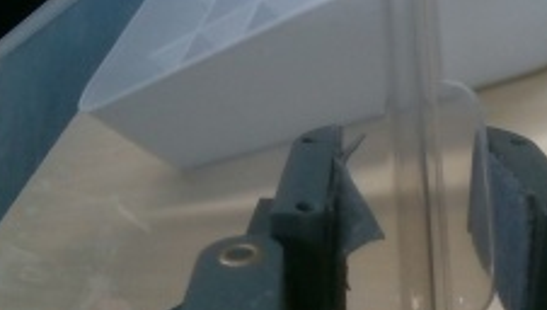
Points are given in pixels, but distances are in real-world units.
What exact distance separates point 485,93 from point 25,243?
9.42 inches

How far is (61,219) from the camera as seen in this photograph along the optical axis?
0.27 m

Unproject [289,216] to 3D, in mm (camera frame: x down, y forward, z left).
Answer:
(8, 73, -2)

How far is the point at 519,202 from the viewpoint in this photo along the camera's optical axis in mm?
73

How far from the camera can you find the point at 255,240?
73 millimetres

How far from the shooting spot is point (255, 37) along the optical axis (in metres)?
0.20

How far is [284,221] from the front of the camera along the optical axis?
0.07m

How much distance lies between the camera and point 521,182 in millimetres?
74

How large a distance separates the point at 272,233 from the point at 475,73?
0.632 feet

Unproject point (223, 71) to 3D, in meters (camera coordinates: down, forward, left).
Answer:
(-0.034, 0.217, 0.019)

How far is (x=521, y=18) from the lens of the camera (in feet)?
0.66

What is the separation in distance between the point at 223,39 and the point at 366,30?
0.07 metres

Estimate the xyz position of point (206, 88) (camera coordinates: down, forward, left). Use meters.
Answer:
(-0.028, 0.224, 0.026)

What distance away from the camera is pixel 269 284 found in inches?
2.53

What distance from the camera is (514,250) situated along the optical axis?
7.4 cm

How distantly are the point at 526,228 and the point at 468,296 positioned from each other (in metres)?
0.02
